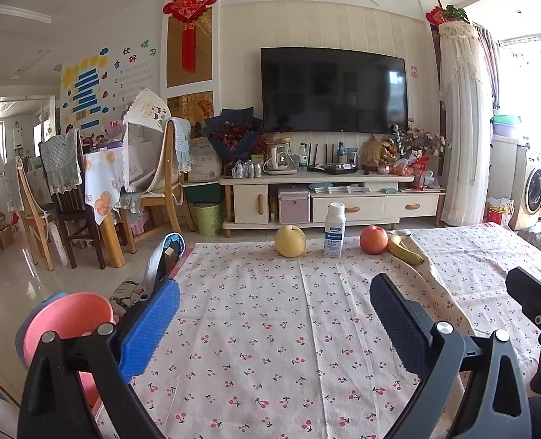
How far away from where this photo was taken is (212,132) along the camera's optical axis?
1.586 meters

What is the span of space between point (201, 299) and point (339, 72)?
1.833 meters

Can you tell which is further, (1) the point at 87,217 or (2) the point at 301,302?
(1) the point at 87,217

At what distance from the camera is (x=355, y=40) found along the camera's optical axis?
57.89 inches

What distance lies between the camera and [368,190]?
1644 mm

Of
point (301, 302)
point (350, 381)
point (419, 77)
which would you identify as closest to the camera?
point (350, 381)

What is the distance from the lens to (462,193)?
143.3 cm

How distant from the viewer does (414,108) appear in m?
1.633

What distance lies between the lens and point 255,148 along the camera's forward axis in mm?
1734

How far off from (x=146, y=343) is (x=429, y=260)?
0.588 meters

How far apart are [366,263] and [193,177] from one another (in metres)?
1.513

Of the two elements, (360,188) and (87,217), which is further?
(360,188)

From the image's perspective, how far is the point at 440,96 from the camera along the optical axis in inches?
59.53

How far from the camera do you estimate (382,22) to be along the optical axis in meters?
1.371

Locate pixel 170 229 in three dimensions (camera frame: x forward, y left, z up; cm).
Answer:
(196.0, 88.0, -9.1)

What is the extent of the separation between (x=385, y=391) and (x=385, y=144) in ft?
6.107

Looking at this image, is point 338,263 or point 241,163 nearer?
point 338,263

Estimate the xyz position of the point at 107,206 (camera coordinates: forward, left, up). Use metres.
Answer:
(1.228, 1.013, 0.072)

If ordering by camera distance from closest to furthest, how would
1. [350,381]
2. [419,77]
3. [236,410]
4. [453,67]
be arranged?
[236,410] → [350,381] → [453,67] → [419,77]

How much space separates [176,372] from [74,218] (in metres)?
1.521

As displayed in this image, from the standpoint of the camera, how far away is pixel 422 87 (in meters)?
1.559

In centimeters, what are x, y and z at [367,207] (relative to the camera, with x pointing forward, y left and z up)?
(163.9, -71.1, 8.3)

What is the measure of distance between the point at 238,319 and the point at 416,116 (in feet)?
6.964
